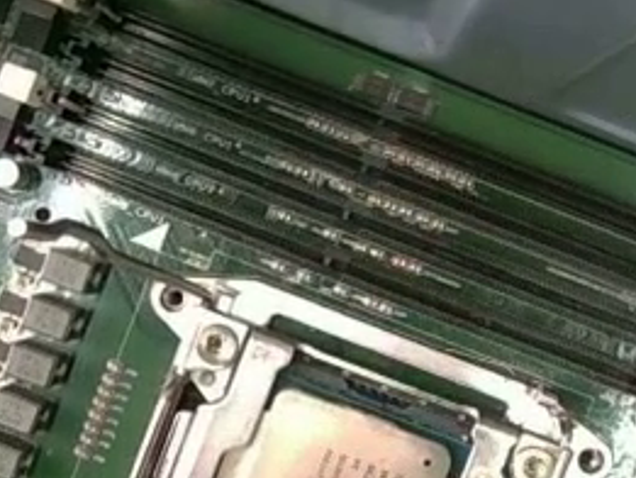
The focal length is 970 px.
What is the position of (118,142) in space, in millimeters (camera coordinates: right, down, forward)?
(-41, -20, 201)

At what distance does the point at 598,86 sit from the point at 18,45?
0.357 ft

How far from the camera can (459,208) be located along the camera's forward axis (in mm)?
200

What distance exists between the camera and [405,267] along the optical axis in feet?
0.658

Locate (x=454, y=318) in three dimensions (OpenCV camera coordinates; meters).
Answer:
(0.028, 0.017, 0.200)

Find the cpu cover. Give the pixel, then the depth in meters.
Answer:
(198,437), 0.196 meters

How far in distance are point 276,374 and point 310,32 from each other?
7.1 cm

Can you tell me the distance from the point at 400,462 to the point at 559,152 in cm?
7.2

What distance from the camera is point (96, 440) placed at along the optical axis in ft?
0.667

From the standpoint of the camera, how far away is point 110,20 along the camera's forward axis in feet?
0.650

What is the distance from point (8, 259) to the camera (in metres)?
0.204

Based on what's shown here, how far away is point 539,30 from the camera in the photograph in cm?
14.8

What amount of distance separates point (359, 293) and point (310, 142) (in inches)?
1.30

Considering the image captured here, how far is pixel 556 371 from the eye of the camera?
0.201m

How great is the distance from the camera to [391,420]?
195mm
